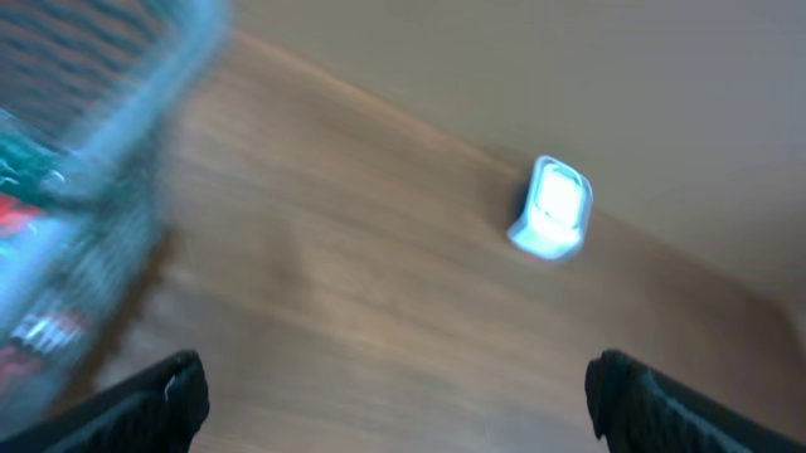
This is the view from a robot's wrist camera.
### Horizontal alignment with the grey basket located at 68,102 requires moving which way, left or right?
Left, as far as I can tell.

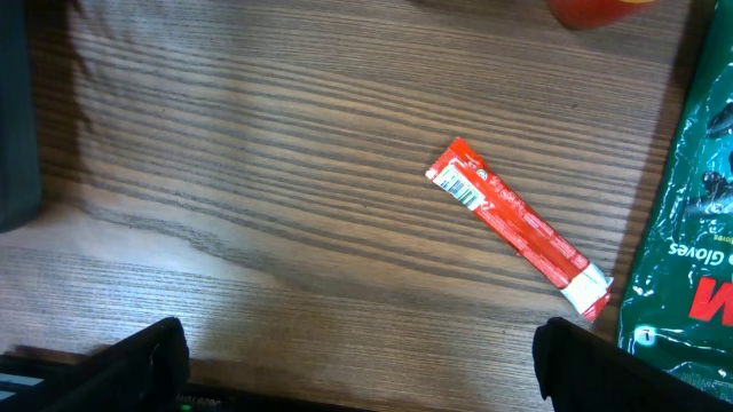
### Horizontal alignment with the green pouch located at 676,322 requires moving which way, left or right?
Right, as far as I can tell.

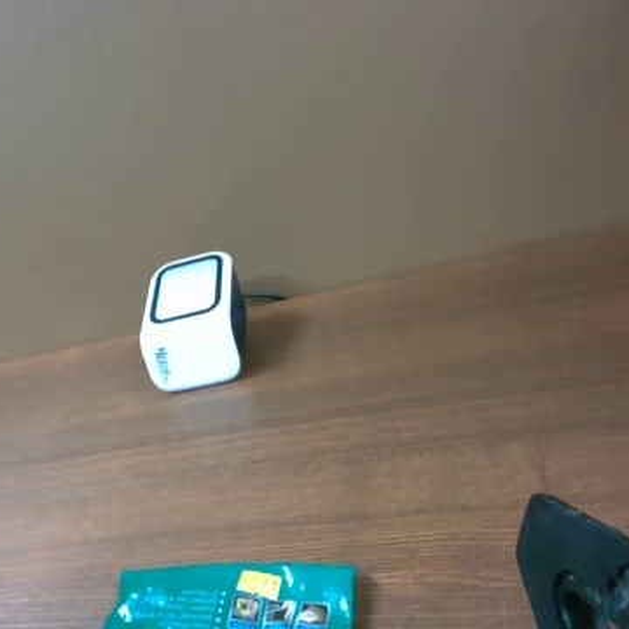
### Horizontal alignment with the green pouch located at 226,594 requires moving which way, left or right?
Left, as far as I can tell.

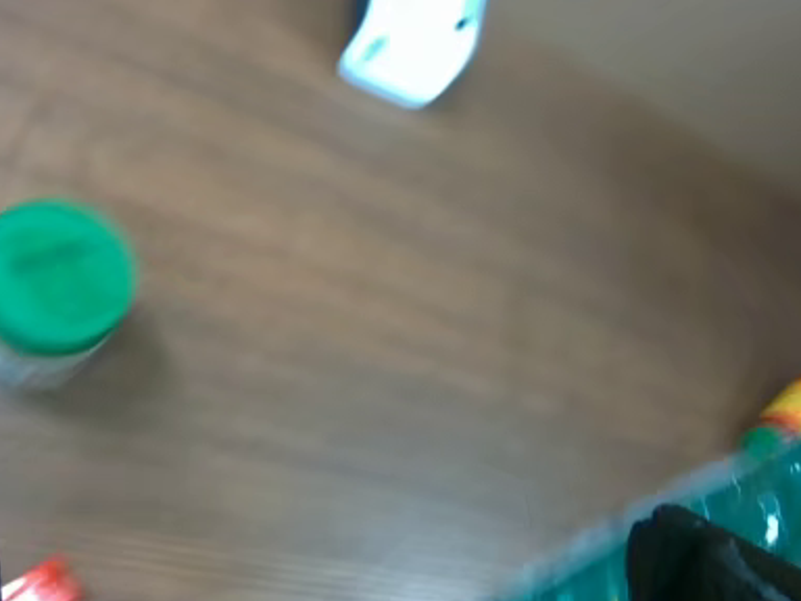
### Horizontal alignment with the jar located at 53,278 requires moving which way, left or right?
Left, as far as I can tell.

